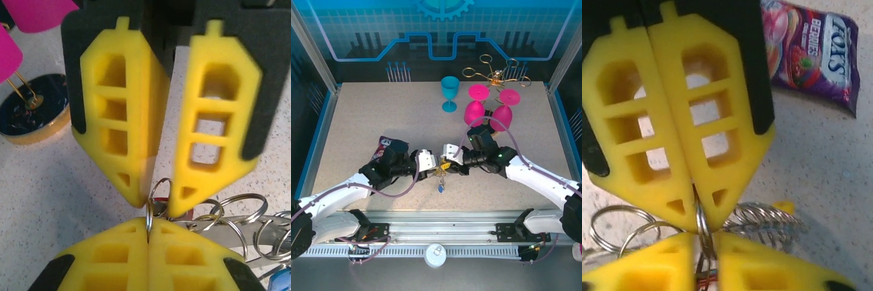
**Question:** How far away does pixel (832, 128) sit from the point where this was shot?
**Answer:** 33.3cm.

**Question:** How far away does pixel (598, 250) sit from the point where this was shot?
**Answer:** 23.5cm.

**Question:** How far away does pixel (854, 255) sit from the point where this was shot?
**Answer:** 27.9cm.

**Question:** How far away does pixel (838, 114) sit from the point where this was shot?
**Answer:** 34.3cm.

**Question:** How far away does pixel (799, 140) sit from the point where this was shot?
**Answer:** 31.8cm.

**Question:** How far away does pixel (753, 95) sit from the point where this was shot?
**Answer:** 8.2cm.

